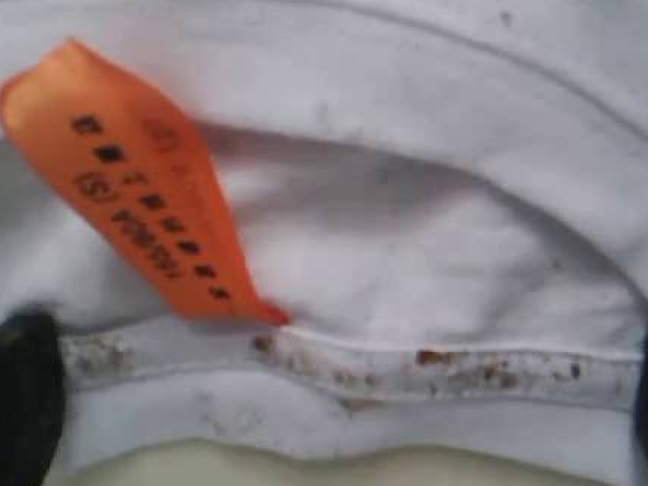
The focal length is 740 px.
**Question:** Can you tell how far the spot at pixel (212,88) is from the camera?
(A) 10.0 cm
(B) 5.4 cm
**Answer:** A

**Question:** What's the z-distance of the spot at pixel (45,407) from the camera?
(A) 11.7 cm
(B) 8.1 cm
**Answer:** A

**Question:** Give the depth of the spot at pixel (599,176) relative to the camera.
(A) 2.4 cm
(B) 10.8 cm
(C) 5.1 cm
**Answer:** B

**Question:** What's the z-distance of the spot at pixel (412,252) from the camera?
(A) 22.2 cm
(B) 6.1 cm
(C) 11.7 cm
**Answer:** C

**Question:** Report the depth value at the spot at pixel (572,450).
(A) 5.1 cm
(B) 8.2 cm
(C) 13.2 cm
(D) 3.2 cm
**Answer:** C

